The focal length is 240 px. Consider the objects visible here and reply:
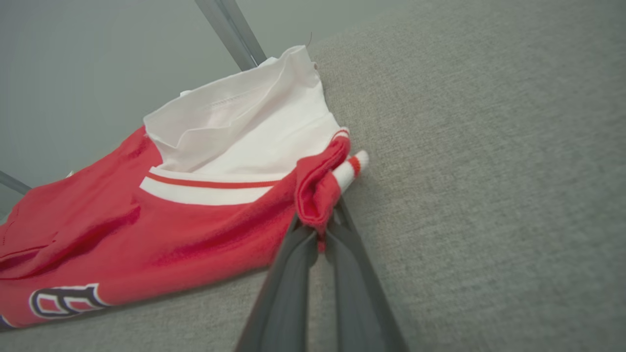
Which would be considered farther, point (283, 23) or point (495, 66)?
point (283, 23)

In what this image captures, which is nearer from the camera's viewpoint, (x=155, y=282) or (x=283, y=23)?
(x=155, y=282)

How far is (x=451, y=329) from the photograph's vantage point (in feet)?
0.247

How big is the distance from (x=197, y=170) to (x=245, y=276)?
0.088m

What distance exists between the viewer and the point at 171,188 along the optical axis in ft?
0.495

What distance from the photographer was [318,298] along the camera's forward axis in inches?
3.81

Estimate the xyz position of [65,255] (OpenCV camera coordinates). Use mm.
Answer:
(-170, 55, 158)

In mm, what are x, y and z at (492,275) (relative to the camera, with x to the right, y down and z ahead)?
(61, 34, 79)

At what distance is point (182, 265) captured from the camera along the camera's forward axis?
0.119 meters

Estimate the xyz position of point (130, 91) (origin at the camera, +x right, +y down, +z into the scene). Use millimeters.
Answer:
(-450, -210, 580)

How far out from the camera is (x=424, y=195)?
103mm

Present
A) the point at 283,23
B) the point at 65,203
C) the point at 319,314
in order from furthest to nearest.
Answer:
the point at 283,23 → the point at 65,203 → the point at 319,314

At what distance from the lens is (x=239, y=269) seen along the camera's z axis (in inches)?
4.44

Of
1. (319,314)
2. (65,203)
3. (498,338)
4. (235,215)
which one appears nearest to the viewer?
(498,338)

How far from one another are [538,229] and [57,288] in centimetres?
24.2

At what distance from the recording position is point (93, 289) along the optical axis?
12.8 centimetres

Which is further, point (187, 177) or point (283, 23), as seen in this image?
point (283, 23)

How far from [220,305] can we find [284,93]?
13.8cm

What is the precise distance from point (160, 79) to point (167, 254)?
594 millimetres

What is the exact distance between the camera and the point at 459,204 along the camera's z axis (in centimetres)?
9.6

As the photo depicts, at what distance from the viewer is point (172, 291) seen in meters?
0.120

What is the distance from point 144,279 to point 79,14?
0.635 meters

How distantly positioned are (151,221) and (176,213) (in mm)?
20
